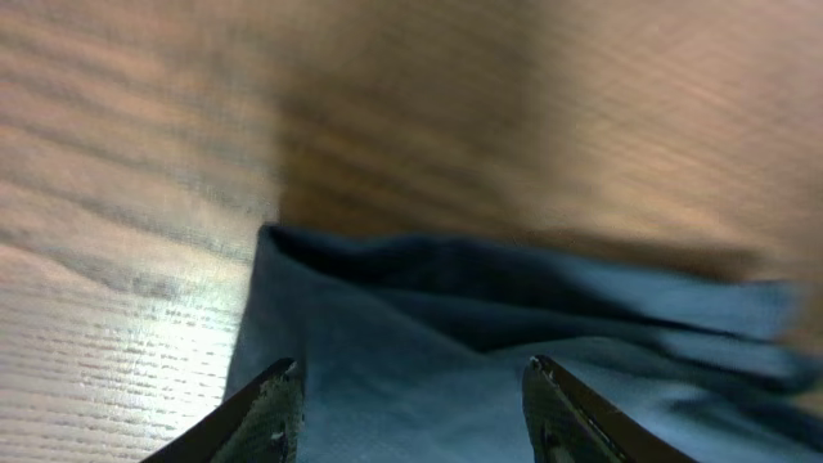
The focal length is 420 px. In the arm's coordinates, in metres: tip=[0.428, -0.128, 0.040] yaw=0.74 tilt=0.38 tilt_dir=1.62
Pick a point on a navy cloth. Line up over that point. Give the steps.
Navy cloth: pixel (413, 317)
Where the gripper would land: (378, 311)
Offset right in the picture ≈ 0.012 m
Offset up in the picture ≈ -0.004 m
Picture right, in the arm's axes = (cos(yaw), sin(yaw)) = (cos(0.74), sin(0.74)) = (0.738, 0.674)
Picture up, in the arm's axes = (-sin(yaw), cos(yaw)) = (-0.674, 0.738)
Move = offset right · picture right + offset up · picture up = 0.012 · (0.738, 0.674) + (-0.004) · (-0.674, 0.738) = (0.012, 0.005) m
Target = tip + move = (0.428, -0.128) + (0.012, 0.005) = (0.440, -0.123) m
Length of the move = √(0.012² + 0.005²) = 0.013 m
Already lined up (within 0.02 m)? 0.013 < 0.02, so yes
